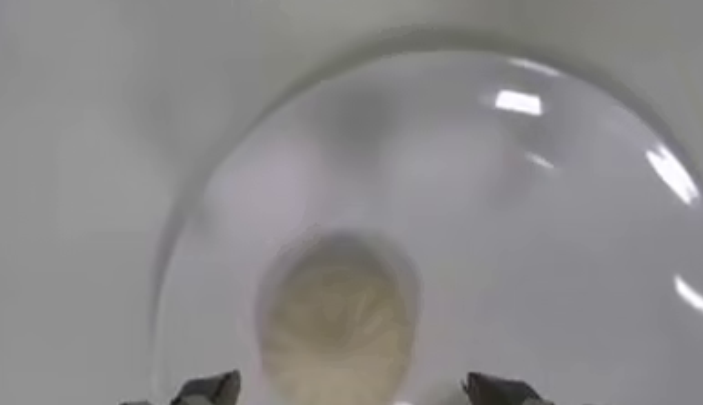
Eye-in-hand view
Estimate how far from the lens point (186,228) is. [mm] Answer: 309 millimeters
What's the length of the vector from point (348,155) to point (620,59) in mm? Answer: 161 millimeters
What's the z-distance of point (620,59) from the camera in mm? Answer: 340 millimeters
